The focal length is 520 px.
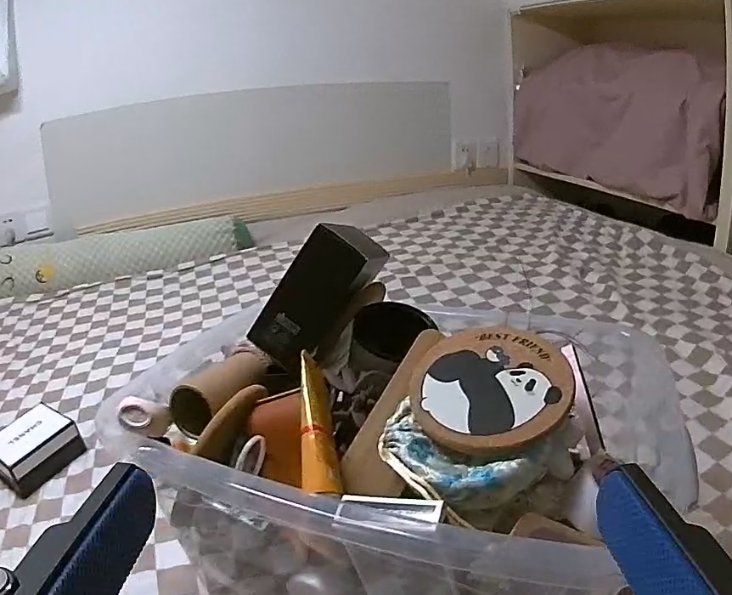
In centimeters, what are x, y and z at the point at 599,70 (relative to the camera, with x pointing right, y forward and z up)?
(64.0, 124.8, 63.4)

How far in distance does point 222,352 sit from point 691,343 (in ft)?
2.278

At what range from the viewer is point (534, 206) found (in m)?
1.425

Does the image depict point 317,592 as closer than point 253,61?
Yes

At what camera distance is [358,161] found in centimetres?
148.1

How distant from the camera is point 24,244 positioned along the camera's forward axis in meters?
1.188

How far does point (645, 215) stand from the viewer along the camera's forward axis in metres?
1.354

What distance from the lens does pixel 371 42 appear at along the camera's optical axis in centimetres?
136.3

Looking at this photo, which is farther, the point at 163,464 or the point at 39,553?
the point at 163,464

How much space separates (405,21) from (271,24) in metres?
0.393

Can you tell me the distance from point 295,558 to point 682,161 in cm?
115.7

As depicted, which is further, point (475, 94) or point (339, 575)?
point (475, 94)

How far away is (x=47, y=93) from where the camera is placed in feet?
3.572

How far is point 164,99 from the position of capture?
3.993ft

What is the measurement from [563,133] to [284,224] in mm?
840

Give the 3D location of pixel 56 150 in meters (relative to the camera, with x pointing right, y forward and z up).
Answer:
(-0.801, 1.150, 0.387)

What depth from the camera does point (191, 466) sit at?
280mm

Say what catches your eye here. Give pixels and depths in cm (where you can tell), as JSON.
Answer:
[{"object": "small black-and-white box", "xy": [32, 444], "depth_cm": 53.4}, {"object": "round panda coaster", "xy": [491, 385], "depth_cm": 29.4}, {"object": "clear plastic bin", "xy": [400, 541]}]
